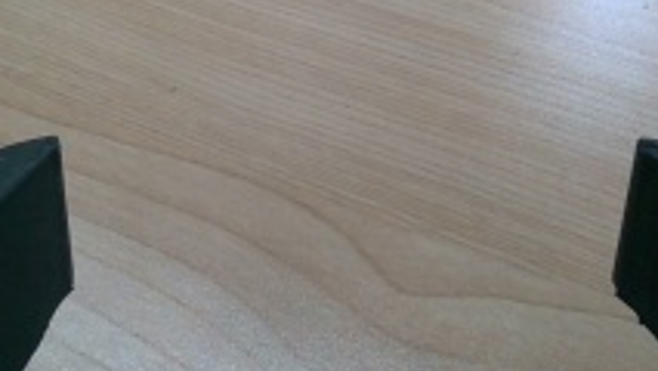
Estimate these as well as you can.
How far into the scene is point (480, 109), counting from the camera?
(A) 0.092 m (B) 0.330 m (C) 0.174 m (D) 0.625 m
C
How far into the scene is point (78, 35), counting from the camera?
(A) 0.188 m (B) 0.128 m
A
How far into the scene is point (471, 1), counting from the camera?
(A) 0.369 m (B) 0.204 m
B
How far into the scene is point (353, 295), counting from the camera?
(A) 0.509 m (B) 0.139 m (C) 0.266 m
B
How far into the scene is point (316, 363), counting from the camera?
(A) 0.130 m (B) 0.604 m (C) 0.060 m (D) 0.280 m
A
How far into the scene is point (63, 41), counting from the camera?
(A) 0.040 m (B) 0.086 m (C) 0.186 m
C
